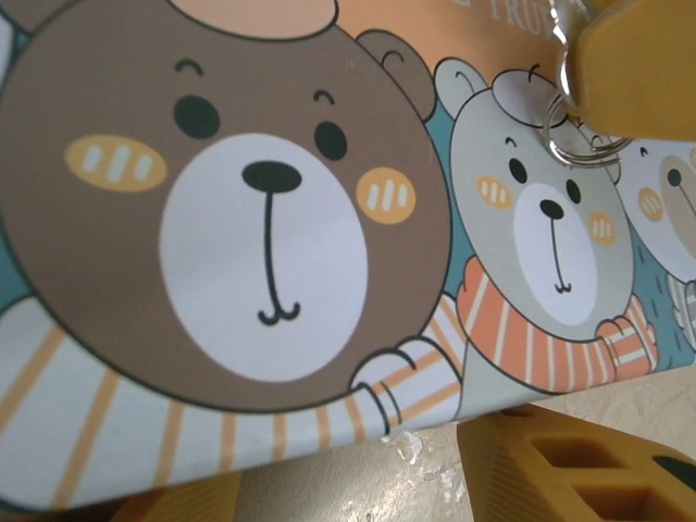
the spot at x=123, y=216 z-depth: 1.5 in
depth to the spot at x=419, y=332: 2.0 in
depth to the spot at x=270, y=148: 1.8 in
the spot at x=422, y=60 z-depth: 2.5 in
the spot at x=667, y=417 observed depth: 7.8 in
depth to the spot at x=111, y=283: 1.4 in
